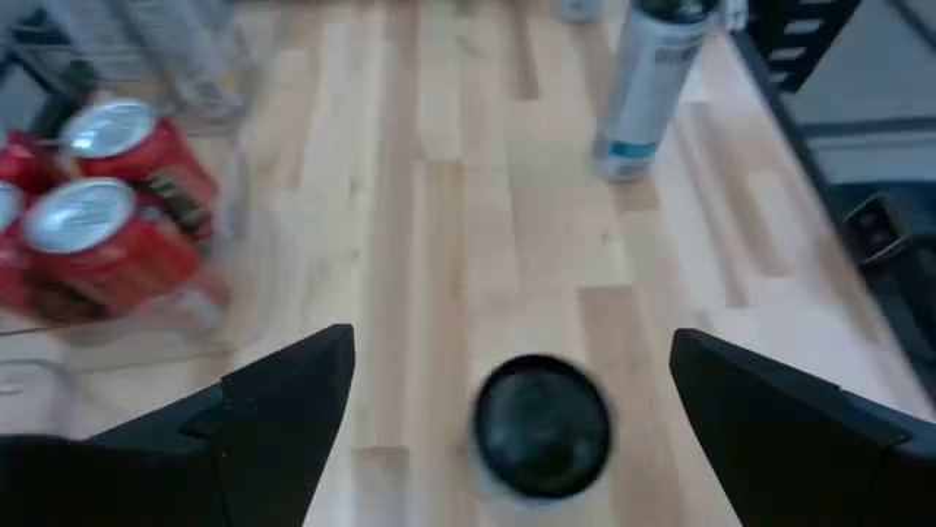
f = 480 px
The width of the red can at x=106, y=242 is 66 millimetres.
